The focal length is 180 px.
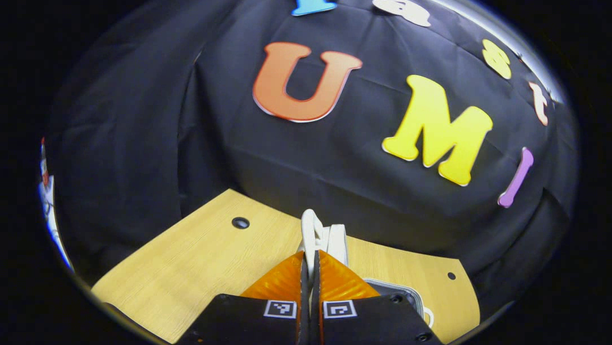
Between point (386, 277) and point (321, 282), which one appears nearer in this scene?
point (321, 282)

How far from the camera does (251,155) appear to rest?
1.843ft

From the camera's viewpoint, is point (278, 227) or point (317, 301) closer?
point (317, 301)

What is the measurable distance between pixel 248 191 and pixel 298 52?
553 mm

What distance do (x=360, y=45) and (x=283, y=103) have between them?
318mm

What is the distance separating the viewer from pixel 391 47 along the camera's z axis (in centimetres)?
37.6

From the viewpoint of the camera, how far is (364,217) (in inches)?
22.01

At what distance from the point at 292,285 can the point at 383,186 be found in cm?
48.6

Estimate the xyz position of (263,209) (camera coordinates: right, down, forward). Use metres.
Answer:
(-0.146, 0.140, 0.592)

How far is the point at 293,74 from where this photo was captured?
462 mm

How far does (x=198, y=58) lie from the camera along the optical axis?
0.437m

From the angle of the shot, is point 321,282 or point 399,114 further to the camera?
point 399,114

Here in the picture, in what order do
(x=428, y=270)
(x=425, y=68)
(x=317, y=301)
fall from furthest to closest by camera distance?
(x=428, y=270) → (x=425, y=68) → (x=317, y=301)

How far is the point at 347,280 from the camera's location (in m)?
0.088

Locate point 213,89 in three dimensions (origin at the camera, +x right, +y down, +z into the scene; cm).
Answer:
(-31.0, -31.2, 49.1)

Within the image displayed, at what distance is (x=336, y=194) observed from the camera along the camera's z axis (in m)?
0.546

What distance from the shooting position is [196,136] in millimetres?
571

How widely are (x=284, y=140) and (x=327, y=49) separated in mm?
349

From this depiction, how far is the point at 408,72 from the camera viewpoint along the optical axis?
39.1 cm

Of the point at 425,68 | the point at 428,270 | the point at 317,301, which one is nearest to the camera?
the point at 317,301

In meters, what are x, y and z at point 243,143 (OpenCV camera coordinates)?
(-0.200, -0.105, 0.555)

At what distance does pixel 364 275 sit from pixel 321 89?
2.042 feet

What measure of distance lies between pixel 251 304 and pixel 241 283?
0.339 m
